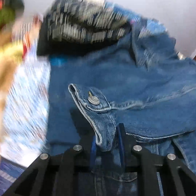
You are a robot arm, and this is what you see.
What's the camera depth reading for the denim jacket at column 144, row 76?
24.3 centimeters
How far is the spot at column 115, row 158 from where the picture was taken?
14.3 centimeters
How far does the camera sit from the spot at column 190, row 53?
153.8 centimeters
Tell me the distance from the viewpoint to the spot at column 55, row 74.
26.4 centimeters
Please tell me the depth of the spot at column 146, row 117 as seen from the camera.
15.9 centimeters
Would you say the spot at column 30, row 141 lies more than 47 centimeters from where the camera is? (Y/N)
N
how far between the spot at column 115, row 158 and the denim jacket at column 144, row 76
19.1 centimeters
How far is the spot at column 190, row 53 to the spot at column 180, row 98?
238.6 centimeters
